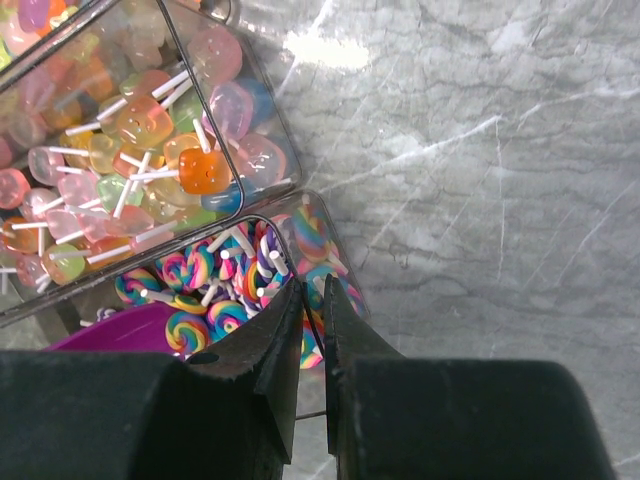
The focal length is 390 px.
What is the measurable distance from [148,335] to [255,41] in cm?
14.3

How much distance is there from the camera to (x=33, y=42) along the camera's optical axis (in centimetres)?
18.2

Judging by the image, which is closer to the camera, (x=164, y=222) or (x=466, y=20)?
(x=466, y=20)

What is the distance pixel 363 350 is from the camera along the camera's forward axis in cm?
8.1

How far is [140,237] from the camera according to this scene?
189 mm

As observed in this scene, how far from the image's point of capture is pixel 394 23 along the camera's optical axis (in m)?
0.16

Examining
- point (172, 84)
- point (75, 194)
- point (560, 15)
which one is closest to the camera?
point (560, 15)

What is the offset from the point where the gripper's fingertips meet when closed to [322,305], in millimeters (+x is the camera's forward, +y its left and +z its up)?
(-17, -4, -4)

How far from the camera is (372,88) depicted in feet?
0.54

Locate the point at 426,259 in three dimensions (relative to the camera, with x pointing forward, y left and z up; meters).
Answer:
(0.179, -0.045, -0.010)

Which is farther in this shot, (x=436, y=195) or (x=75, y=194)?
(x=75, y=194)

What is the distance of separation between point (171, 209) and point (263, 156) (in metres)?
0.05

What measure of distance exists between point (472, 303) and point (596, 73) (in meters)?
0.10

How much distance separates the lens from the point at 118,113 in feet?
0.58

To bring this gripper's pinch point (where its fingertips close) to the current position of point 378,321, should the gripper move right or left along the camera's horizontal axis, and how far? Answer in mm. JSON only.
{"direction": "right", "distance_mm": 30}

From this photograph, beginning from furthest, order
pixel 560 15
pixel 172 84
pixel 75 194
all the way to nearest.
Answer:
pixel 75 194
pixel 172 84
pixel 560 15

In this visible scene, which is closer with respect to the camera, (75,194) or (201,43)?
(201,43)

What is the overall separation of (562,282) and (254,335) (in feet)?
0.46

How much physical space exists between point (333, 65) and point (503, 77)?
2.69 inches

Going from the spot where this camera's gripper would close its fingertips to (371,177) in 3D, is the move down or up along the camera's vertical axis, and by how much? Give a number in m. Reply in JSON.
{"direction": "up", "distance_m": 0.045}

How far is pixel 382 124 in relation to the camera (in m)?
0.17

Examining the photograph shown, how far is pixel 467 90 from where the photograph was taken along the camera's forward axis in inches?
6.12

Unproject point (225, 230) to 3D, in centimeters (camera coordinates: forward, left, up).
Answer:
(16.4, 4.3, 0.3)

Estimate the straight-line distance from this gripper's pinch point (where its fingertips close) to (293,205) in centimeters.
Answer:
3.6

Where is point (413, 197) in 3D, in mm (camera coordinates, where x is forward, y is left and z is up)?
(173, -38, 18)

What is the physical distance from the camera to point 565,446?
0.03 meters
